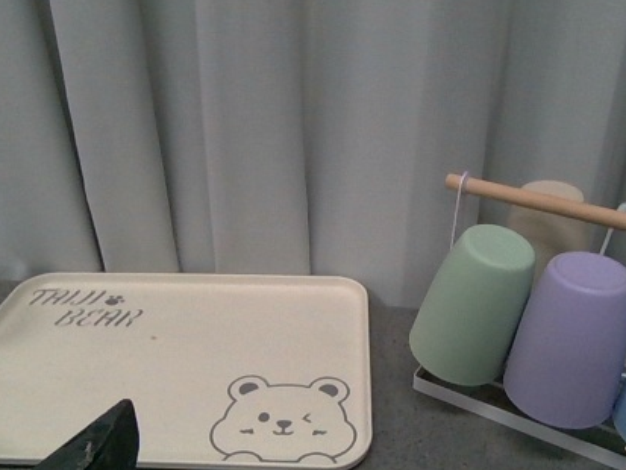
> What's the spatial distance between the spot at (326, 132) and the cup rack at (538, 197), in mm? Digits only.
209
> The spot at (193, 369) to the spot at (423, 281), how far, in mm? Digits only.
247
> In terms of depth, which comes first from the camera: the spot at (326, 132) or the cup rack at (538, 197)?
cup rack at (538, 197)
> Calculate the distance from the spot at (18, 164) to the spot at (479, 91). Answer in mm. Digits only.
459
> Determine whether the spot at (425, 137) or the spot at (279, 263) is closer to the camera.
spot at (425, 137)
